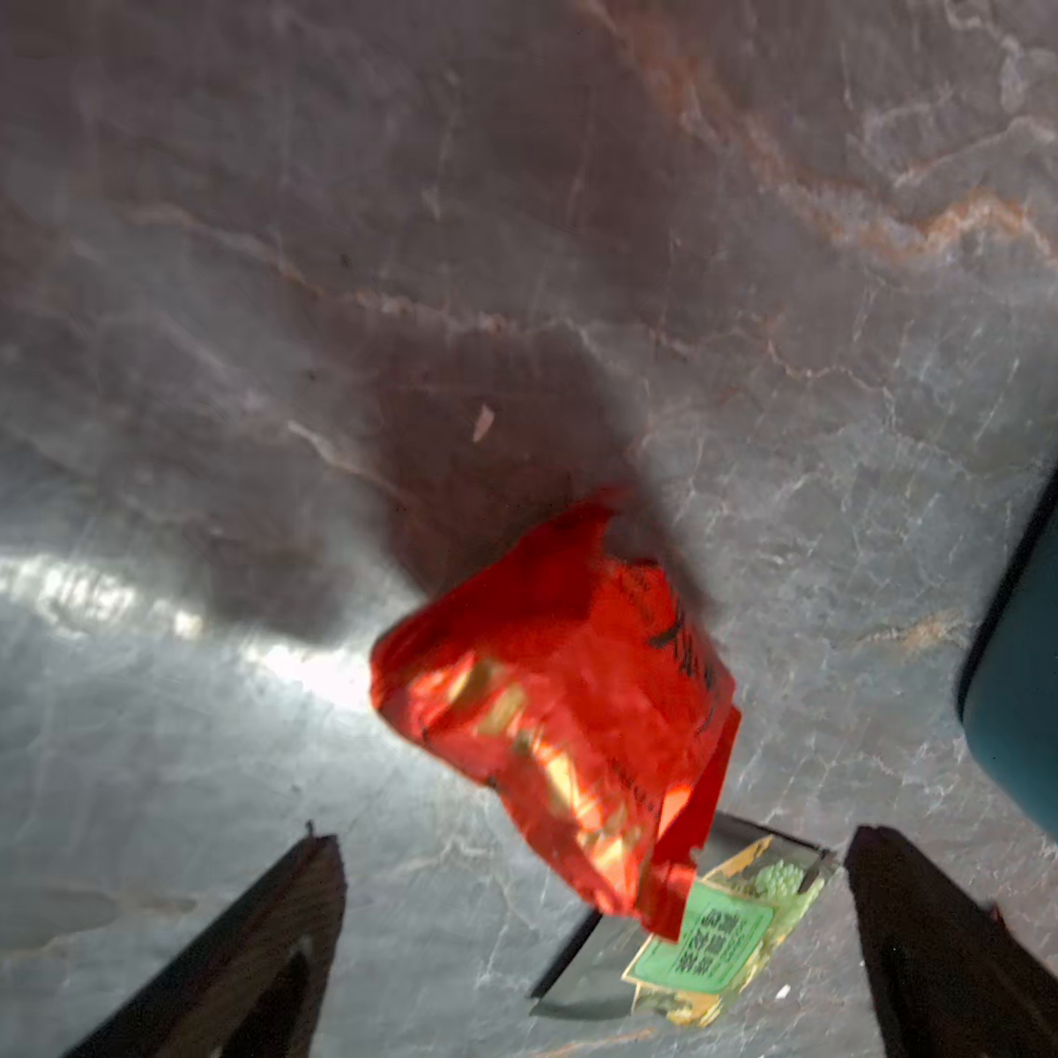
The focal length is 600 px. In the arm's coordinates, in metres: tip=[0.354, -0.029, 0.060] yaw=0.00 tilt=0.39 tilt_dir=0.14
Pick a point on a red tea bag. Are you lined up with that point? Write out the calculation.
Red tea bag: at (564, 697)
Spot straight below the gripper: (587, 832)
Gap right in the image ~ -0.002 m
Gap up in the image ~ 0.024 m
Image right, in the arm's axes = (cos(yaw), sin(yaw)) = (cos(0.00), sin(0.00)) = (1.000, 0.000)
Image up, in the arm's axes = (-sin(yaw), cos(yaw)) = (0.000, 1.000)
Move = gap right * image right + gap up * image up = -0.002 * (1.000, 0.000) + 0.024 * (0.000, 1.000) = (-0.002, 0.024) m
Target = tip + move = (0.354, -0.029) + (-0.002, 0.024) = (0.352, -0.005) m
Length of the move = sqrt((-0.002)**2 + 0.024**2) = 0.024 m
Lined up (within 0.02 m)? 0.024 >= 0.02, so no
